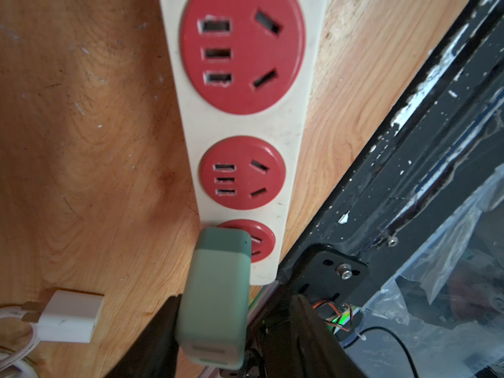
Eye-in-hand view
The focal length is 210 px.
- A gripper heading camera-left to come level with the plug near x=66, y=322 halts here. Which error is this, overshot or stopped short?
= stopped short
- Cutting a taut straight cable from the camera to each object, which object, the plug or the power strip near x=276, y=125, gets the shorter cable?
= the power strip
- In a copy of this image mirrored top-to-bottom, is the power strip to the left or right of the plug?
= right
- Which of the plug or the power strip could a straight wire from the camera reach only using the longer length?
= the plug
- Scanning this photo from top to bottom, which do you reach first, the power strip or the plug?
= the power strip
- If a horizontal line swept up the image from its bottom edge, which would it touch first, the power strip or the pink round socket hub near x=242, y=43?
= the power strip
